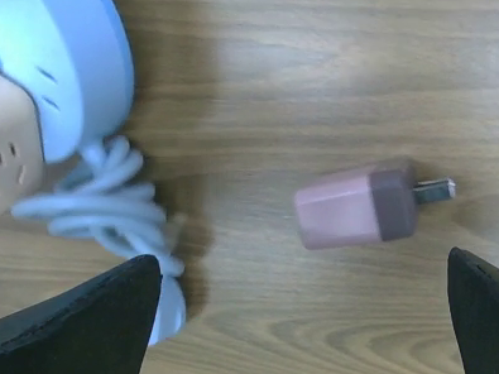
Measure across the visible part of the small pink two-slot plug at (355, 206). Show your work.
True size ≈ 6.2 cm
Edges: (297, 218), (453, 188)
Apparent size = √((453 - 297)² + (218 - 188)²) = 159 px
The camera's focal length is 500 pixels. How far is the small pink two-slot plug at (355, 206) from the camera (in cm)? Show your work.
Depth = focal length · true size / apparent size = 500 · 6.2 / 159 = 19.5 cm
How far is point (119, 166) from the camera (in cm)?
22.5
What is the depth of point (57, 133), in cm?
20.2
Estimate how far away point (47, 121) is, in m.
0.199
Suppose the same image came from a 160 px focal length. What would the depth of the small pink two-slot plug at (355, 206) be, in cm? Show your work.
Depth = focal length · true size / apparent size = 160 · 6.2 / 159 = 6.2 cm
